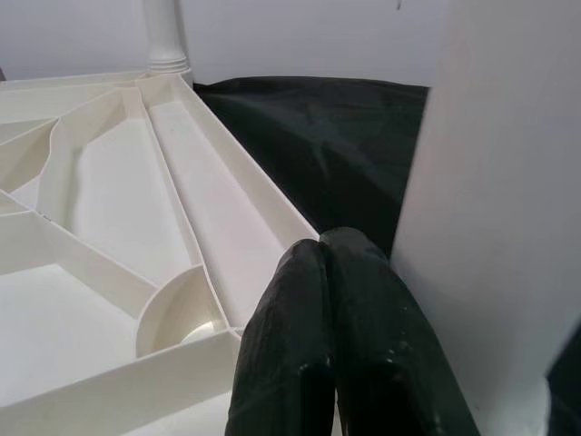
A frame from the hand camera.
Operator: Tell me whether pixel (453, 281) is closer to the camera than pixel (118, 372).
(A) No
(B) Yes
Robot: B
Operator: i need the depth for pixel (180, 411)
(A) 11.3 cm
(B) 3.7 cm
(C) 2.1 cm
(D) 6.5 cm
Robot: A
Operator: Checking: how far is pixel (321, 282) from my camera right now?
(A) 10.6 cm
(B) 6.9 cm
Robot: B
